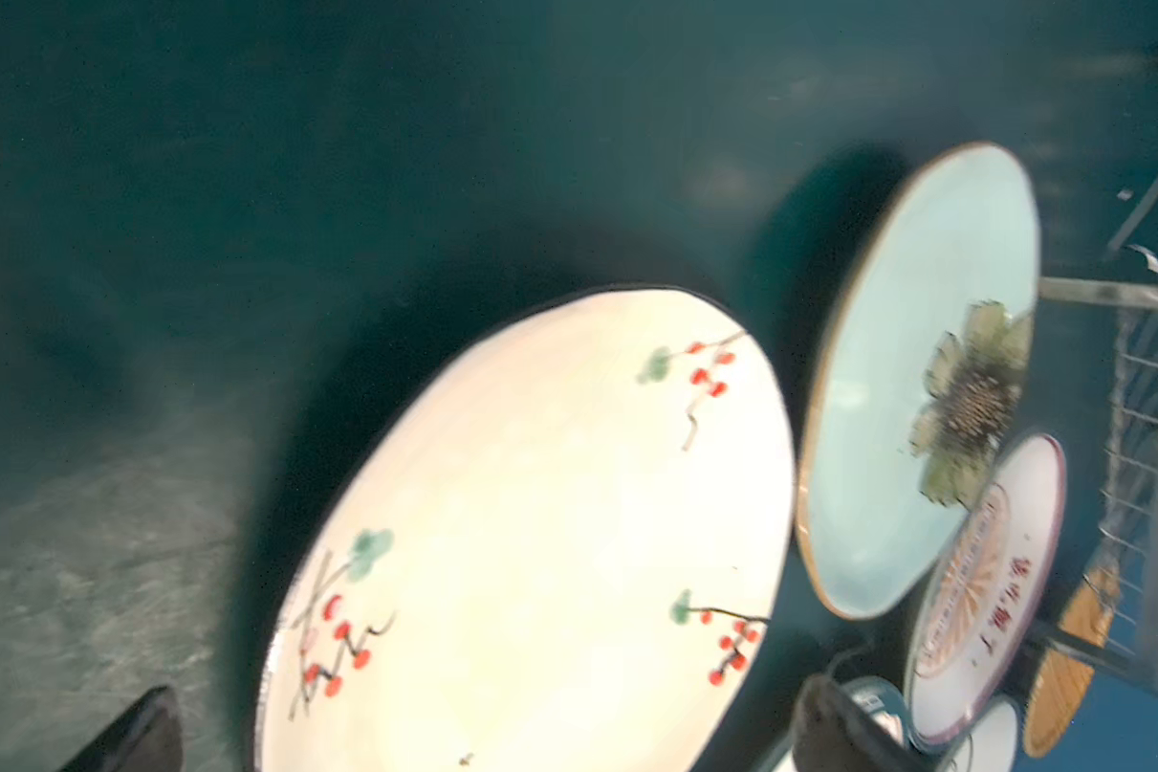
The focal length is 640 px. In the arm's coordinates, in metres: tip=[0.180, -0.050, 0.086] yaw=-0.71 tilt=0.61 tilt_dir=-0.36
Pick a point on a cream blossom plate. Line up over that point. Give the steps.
Cream blossom plate: pixel (527, 554)
Where the gripper would land: (335, 536)
Offset right in the picture: about 0.063 m
Offset up in the picture: about -0.033 m
Picture right, in the arm's axes = (cos(yaw), sin(yaw)) = (cos(-0.71), sin(-0.71)) = (0.758, -0.652)
Picture up, in the arm's axes = (-sin(yaw), cos(yaw)) = (0.652, 0.758)
Move = offset right * picture right + offset up * picture up = 0.063 * (0.758, -0.652) + (-0.033) * (0.652, 0.758) = (0.026, -0.066) m
Goal = tip + move = (0.180, -0.050) + (0.026, -0.066) = (0.206, -0.116) m
Length of the move = sqrt(0.026^2 + (-0.066)^2) = 0.071 m
Lined up to begin with (within 0.02 m)? 0.071 >= 0.02, so no
